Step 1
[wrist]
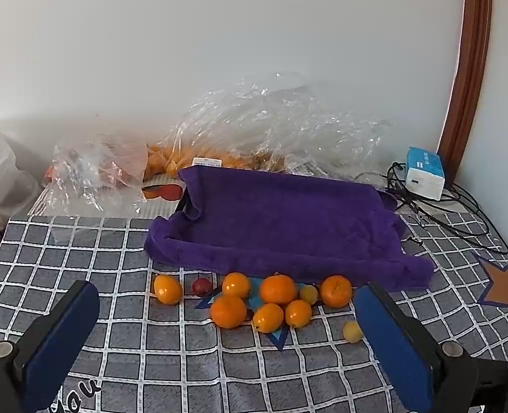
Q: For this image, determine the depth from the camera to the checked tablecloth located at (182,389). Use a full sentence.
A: Looking through the camera, the checked tablecloth located at (182,389) is about 255 mm away.
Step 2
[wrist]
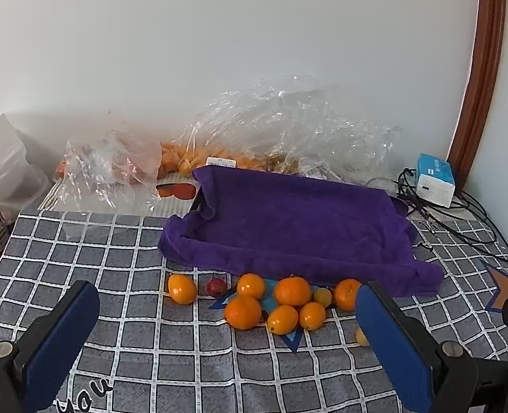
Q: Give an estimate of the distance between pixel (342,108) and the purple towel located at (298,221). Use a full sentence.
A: A string stretched from pixel (342,108) to the purple towel located at (298,221) would measure 299 mm.
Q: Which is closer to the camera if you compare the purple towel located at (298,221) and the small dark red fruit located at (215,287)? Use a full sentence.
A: Depth-wise, of the purple towel located at (298,221) and the small dark red fruit located at (215,287), the nearer is the small dark red fruit.
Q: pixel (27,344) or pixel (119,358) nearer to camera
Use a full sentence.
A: Looking at pixel (27,344) and pixel (119,358), the camera sits closer to pixel (27,344).
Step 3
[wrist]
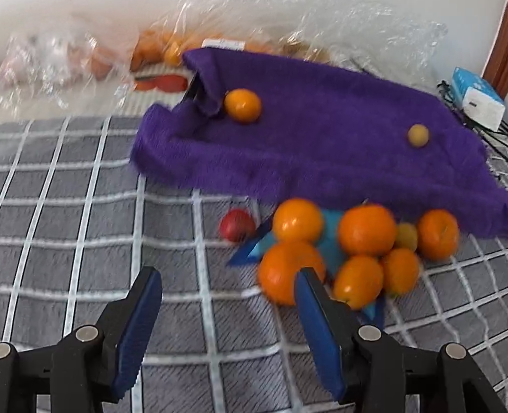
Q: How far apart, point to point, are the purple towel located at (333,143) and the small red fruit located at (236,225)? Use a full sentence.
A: The actual distance between the purple towel located at (333,143) and the small red fruit located at (236,225) is close to 151 mm.
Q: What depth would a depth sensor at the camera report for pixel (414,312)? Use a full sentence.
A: The distance from the camera to pixel (414,312) is 188 mm.
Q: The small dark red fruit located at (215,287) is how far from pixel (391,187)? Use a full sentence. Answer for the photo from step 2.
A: From pixel (391,187) to the small dark red fruit located at (215,287) it is 443 mm.
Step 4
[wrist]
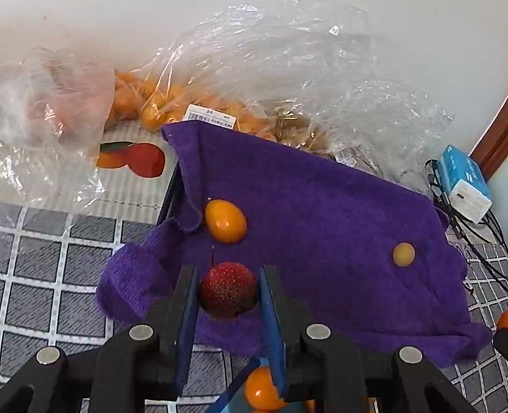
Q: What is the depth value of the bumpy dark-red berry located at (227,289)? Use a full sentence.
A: The bumpy dark-red berry located at (227,289) has a depth from the camera of 107 mm.
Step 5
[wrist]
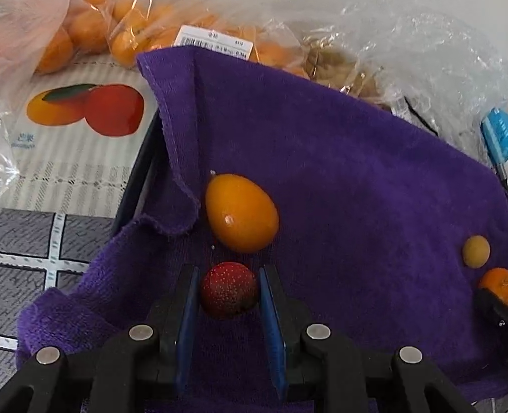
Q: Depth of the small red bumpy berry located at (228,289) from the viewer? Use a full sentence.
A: The depth of the small red bumpy berry located at (228,289) is 106 mm.
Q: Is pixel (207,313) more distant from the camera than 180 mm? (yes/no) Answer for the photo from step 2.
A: Yes
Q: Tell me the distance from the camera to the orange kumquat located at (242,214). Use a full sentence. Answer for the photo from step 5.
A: Relative to the camera, the orange kumquat located at (242,214) sits at a depth of 137 mm.
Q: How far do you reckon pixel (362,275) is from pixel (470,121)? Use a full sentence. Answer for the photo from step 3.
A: A straight line from pixel (362,275) to pixel (470,121) would be 440 mm long.
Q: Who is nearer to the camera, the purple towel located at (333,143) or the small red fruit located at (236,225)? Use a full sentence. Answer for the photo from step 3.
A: Of the purple towel located at (333,143) and the small red fruit located at (236,225), nearest the camera position is the small red fruit.
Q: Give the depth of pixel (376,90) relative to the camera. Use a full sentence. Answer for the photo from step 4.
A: As far as I can tell, pixel (376,90) is 381 mm from the camera.
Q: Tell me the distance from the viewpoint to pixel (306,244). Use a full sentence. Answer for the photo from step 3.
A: Looking through the camera, pixel (306,244) is about 186 mm away.
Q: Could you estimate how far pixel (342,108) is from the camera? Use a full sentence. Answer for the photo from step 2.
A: Along the camera's viewing axis, pixel (342,108) is 628 mm out.
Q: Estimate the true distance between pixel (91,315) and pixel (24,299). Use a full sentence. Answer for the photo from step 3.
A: The straight-line distance between pixel (91,315) and pixel (24,299) is 50 mm.
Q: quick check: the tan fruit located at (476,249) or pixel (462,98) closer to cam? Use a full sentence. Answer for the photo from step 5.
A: Measured from the camera, the closer of the tan fruit located at (476,249) and pixel (462,98) is the tan fruit located at (476,249).
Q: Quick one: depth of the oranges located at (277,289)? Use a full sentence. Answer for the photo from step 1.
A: The oranges located at (277,289) have a depth from the camera of 339 mm.
